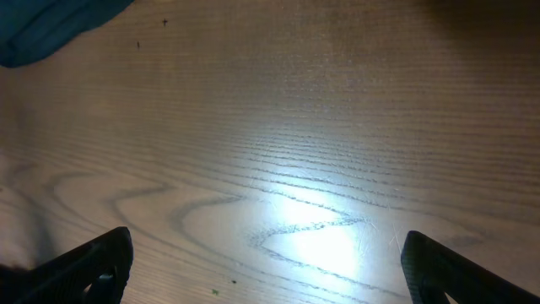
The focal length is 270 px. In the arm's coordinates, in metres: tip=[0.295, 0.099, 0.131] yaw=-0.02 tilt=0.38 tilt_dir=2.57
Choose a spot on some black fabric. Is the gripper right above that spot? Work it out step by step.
Black fabric: pixel (42, 24)
Going straight down, the gripper lands at: (325, 155)
Offset right in the picture ≈ -0.308 m
Offset up in the picture ≈ 0.122 m
Picture right, in the arm's axes = (cos(yaw), sin(yaw)) = (cos(-0.02), sin(-0.02)) = (1.000, -0.020)
Picture up, in the arm's axes = (-sin(yaw), cos(yaw)) = (0.020, 1.000)
Move = offset right * picture right + offset up * picture up = -0.308 * (1.000, -0.020) + 0.122 * (0.020, 1.000) = (-0.306, 0.128) m
New position = tip + move = (0.295, 0.099) + (-0.306, 0.128) = (-0.011, 0.227) m
Distance to move = sqrt((-0.306)^2 + 0.128^2) = 0.332 m
Lined up (within 0.02 m)? 0.332 >= 0.02, so no
